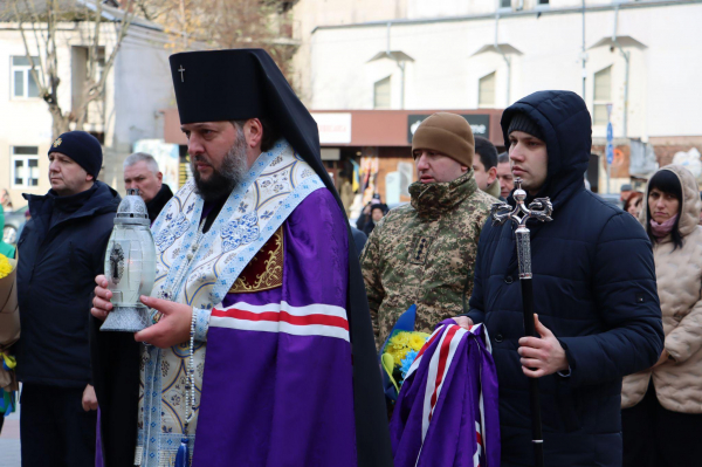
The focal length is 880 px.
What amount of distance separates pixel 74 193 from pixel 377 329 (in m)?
1.92

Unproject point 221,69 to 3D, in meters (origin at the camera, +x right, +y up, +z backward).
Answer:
(-0.43, 0.55, -2.91)

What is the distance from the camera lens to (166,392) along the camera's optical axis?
2836mm

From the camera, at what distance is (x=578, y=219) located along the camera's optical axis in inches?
117

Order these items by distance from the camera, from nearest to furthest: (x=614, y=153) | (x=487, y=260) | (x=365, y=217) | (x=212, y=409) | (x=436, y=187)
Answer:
(x=212, y=409) < (x=487, y=260) < (x=436, y=187) < (x=365, y=217) < (x=614, y=153)

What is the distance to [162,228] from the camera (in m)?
3.14

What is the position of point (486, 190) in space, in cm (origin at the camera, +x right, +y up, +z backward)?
(86, 28, -556)

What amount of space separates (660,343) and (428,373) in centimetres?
81

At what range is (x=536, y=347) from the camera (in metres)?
2.76

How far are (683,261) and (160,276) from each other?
3046 millimetres

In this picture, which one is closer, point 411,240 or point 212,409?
point 212,409

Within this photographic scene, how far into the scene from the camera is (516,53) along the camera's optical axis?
30.8 meters

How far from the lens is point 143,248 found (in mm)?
2686

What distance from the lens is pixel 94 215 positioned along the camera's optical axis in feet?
16.0

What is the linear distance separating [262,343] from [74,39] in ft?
108

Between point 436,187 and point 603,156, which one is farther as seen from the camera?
point 603,156

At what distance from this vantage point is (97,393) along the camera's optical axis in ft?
9.70

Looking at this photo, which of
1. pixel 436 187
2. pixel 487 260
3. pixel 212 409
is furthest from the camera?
pixel 436 187

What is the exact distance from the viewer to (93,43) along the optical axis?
3250cm

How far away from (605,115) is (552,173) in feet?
92.9

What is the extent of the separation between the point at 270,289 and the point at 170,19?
106ft

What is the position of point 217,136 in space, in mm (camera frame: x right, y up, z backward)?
(-445, 322, -2906)

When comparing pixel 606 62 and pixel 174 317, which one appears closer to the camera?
pixel 174 317
